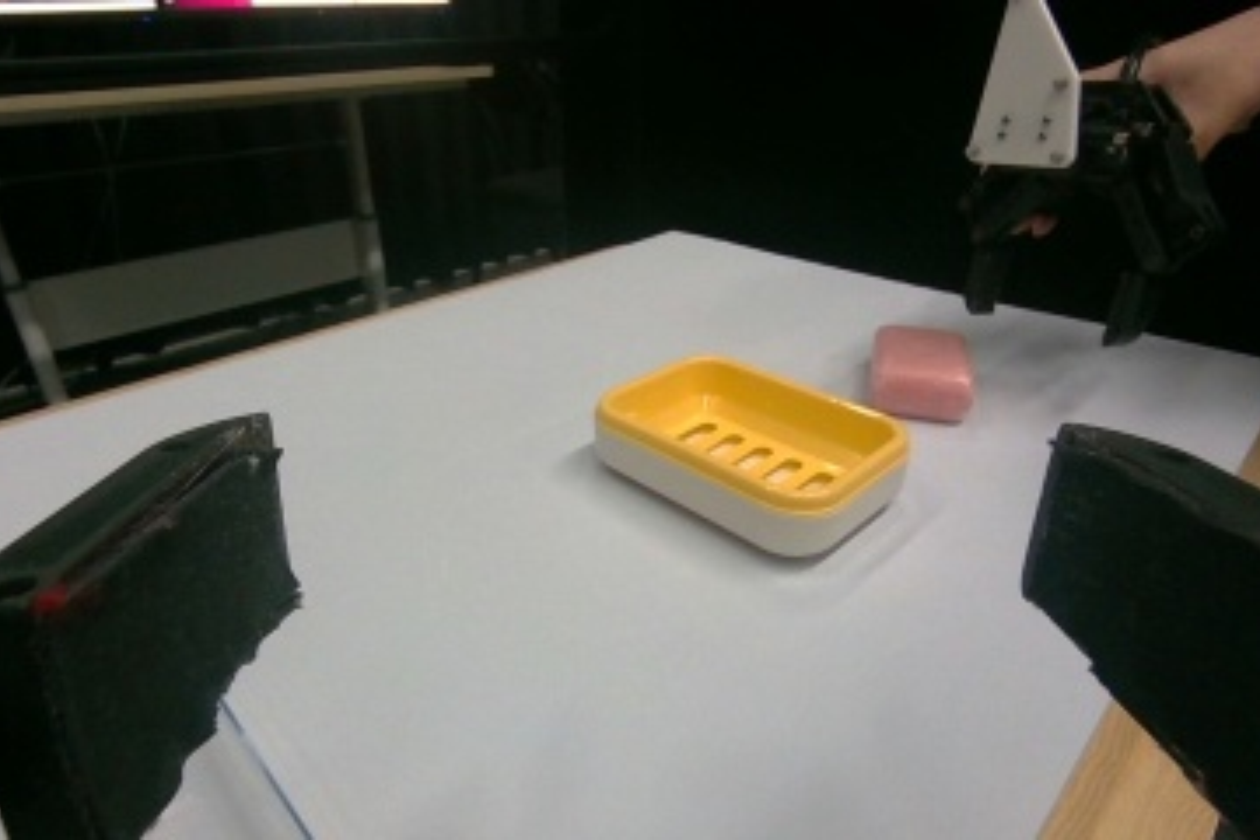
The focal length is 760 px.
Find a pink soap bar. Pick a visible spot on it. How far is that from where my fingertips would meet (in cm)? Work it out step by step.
Where the fingertips would meet: at (649, 471), depth ≈ 11.4 cm
Pink soap bar: at (922, 390), depth ≈ 41.2 cm
Forward = object depth - fingertip depth = 41.2 - 11.4 = 29.8 cm
Right of the fingertips ≈ 17.4 cm
Down from the fingertips ≈ -2.4 cm
Total distance = sqrt(forward^2 + right^2 + down^2) = sqrt(29.8^2 + 17.4^2 + (-2.4)^2) = 34.6 cm
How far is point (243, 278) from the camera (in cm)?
178.3
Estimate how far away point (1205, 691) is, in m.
0.068
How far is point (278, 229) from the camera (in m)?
2.033
